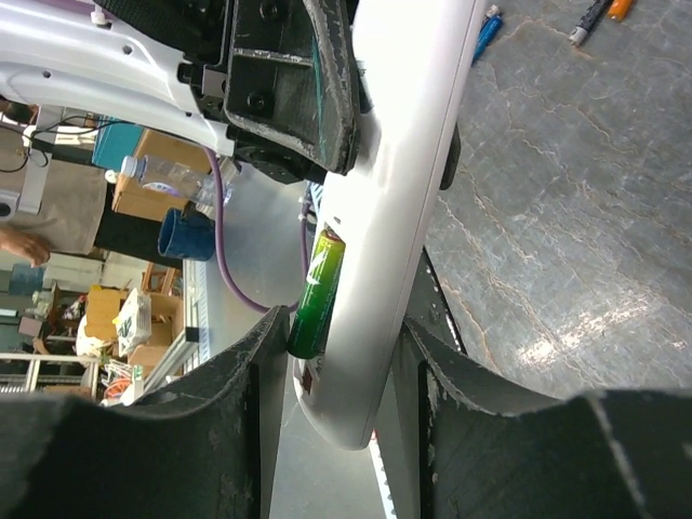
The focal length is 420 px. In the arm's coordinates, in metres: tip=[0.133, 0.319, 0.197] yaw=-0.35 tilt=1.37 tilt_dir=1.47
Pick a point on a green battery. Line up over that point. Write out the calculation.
Green battery: pixel (314, 316)
Spot straight below the gripper: (573, 355)
Gap right in the image ≈ 0.011 m (as if seen from straight overhead; perspective puts the point's pixel left of the landing spot)
Gap up in the image ≈ -0.006 m (as if seen from straight overhead; perspective puts the point's pixel above the landing spot)
Image right, in the arm's axes = (cos(yaw), sin(yaw)) = (cos(-0.35), sin(-0.35)) = (0.939, -0.343)
Image up, in the arm's axes = (-sin(yaw), cos(yaw)) = (0.343, 0.939)
Move = gap right × image right + gap up × image up = 0.011 × (0.939, -0.343) + (-0.006) × (0.343, 0.939) = (0.008, -0.009) m
Goal = tip + move = (0.133, 0.319) + (0.008, -0.009) = (0.141, 0.310) m
Distance to move = √(0.008² + (-0.009)²) = 0.012 m
Already lined up (within 0.02 m)? 0.012 < 0.02, so yes
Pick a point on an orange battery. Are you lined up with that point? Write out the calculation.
Orange battery: pixel (616, 15)
Spot straight below the gripper: (573, 355)
Gap right in the image ≈ 0.077 m
Gap up in the image ≈ 0.211 m
Image right, in the arm's axes = (cos(yaw), sin(yaw)) = (cos(-0.35), sin(-0.35)) = (0.939, -0.343)
Image up, in the arm's axes = (-sin(yaw), cos(yaw)) = (0.343, 0.939)
Move = gap right × image right + gap up × image up = 0.077 × (0.939, -0.343) + 0.211 × (0.343, 0.939) = (0.145, 0.172) m
Goal = tip + move = (0.133, 0.319) + (0.145, 0.172) = (0.278, 0.491) m
Distance to move = √(0.145² + 0.172²) = 0.225 m
Lined up (within 0.02 m)? 0.225 ≥ 0.02, so no
